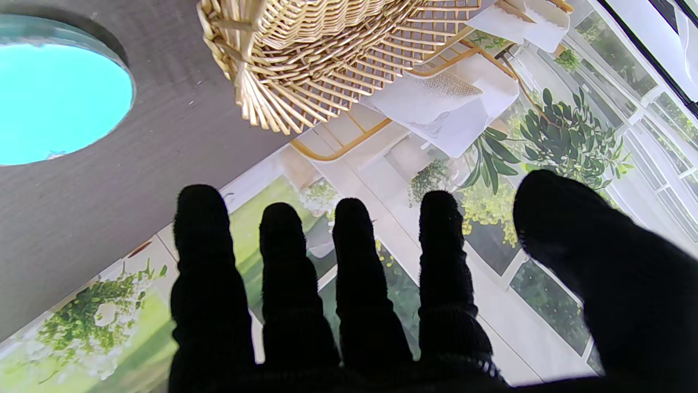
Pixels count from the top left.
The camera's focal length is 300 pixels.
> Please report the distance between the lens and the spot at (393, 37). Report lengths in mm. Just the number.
309
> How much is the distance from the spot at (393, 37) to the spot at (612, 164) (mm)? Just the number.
739
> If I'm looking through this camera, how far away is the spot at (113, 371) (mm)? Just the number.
399
